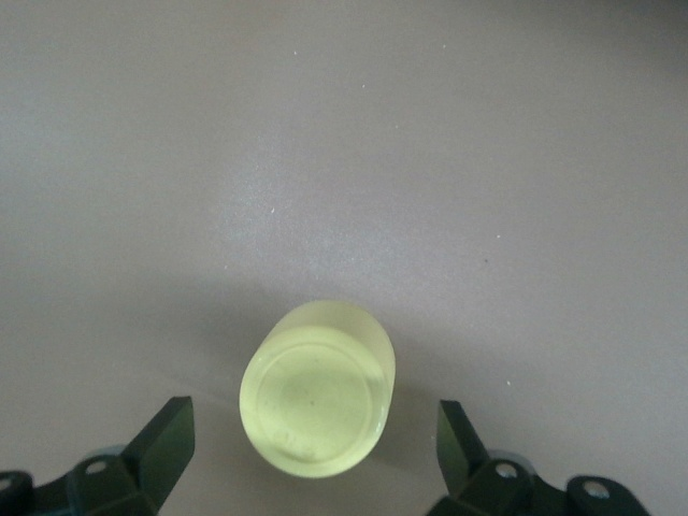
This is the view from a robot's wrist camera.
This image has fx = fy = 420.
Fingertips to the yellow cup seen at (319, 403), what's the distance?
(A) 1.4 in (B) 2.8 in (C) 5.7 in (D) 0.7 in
D
